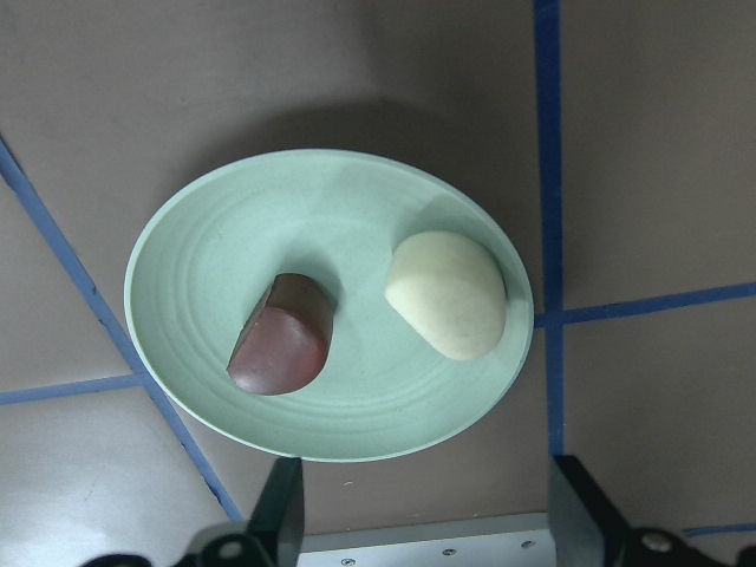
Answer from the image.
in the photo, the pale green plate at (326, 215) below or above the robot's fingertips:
above
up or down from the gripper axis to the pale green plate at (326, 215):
up
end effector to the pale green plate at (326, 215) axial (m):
0.104
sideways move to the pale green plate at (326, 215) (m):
left 0.038
